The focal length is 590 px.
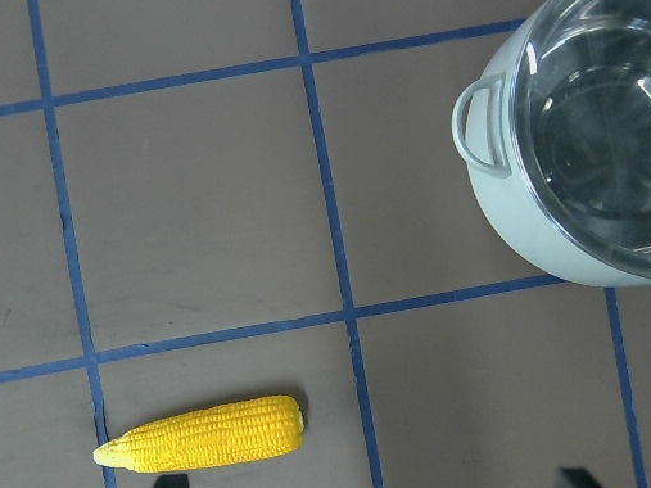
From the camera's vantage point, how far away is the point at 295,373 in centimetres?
54.0

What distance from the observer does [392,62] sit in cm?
55.5

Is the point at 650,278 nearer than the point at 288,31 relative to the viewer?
Yes

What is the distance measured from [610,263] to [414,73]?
249 mm

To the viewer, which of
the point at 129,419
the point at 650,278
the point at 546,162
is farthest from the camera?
the point at 129,419

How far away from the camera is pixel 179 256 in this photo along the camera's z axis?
0.544m

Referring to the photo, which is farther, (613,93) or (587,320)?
(587,320)

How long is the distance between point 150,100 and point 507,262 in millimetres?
360

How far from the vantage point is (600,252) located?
1.370ft

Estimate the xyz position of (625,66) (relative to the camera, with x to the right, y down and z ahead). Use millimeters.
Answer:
(251, -148, 503)

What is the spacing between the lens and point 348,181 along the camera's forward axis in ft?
1.801

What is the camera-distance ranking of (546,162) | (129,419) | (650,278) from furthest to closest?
(129,419) > (546,162) > (650,278)

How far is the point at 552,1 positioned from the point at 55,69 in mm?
426

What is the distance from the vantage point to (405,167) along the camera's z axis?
1.806 ft

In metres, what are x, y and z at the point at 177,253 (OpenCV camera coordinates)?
(-0.135, 0.009, 0.544)

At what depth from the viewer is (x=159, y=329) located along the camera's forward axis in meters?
0.540

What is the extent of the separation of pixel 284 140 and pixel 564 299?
0.973 ft

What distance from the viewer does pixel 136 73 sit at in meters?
0.551

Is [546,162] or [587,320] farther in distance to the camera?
[587,320]

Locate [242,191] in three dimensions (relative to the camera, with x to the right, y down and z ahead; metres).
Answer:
(-0.077, -0.048, 0.547)

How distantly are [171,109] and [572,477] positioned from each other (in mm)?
492

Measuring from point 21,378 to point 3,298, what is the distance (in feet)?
0.244

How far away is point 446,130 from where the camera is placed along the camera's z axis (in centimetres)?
55.3
